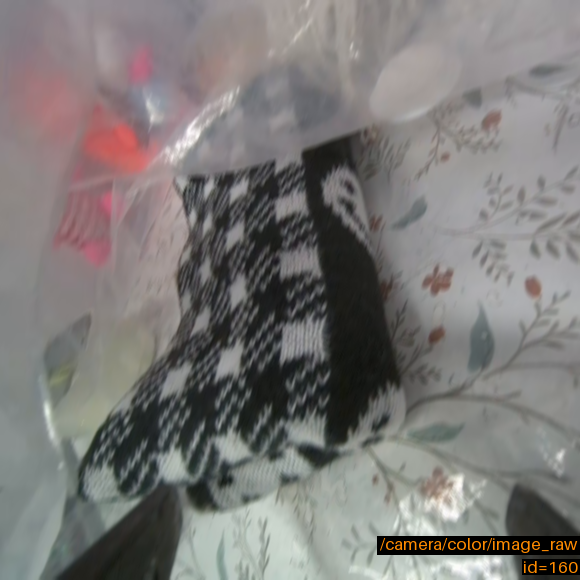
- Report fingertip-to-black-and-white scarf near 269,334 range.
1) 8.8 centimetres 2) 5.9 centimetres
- 1
